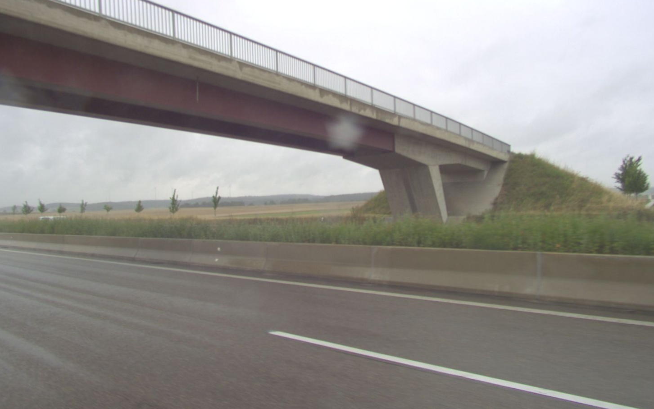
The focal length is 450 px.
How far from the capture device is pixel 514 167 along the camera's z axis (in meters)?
41.2

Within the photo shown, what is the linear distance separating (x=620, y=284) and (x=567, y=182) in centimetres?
3334

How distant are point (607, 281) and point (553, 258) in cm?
87

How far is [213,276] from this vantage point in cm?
1165

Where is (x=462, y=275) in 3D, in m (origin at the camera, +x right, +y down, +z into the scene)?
(2.73, 1.40, 9.34)

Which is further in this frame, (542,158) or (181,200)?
(181,200)

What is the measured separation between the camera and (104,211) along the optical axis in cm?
7277

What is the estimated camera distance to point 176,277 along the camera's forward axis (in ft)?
37.4

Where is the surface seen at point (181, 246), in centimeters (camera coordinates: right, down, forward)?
(-507, 144, 1523)

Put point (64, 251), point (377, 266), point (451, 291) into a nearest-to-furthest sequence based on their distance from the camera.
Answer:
point (451, 291) < point (377, 266) < point (64, 251)

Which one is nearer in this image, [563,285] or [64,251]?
[563,285]

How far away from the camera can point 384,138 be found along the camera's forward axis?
2767 cm

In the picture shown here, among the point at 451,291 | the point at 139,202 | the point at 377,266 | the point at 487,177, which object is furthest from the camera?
the point at 139,202

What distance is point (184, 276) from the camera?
11608mm

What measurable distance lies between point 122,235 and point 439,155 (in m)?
23.5

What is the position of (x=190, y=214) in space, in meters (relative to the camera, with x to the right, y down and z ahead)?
(-17.56, 1.26, 56.47)

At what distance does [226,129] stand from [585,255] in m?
16.8

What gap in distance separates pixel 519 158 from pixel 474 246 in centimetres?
3594

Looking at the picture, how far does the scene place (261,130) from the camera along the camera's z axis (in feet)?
77.3

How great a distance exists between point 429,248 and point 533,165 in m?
35.3

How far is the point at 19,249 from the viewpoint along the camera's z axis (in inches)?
967

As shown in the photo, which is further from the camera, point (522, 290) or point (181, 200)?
point (181, 200)

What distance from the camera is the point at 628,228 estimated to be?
8.30 m
